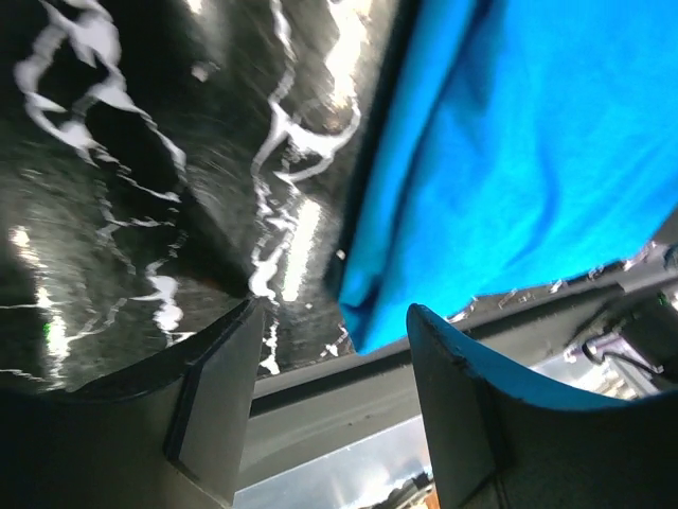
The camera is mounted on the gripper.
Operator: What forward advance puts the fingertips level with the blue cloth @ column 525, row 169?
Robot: 1.3 in
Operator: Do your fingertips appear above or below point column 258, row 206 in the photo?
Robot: Below
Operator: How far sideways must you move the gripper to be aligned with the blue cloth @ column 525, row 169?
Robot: Right 2.6 in
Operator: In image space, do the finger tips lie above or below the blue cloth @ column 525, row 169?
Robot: Below
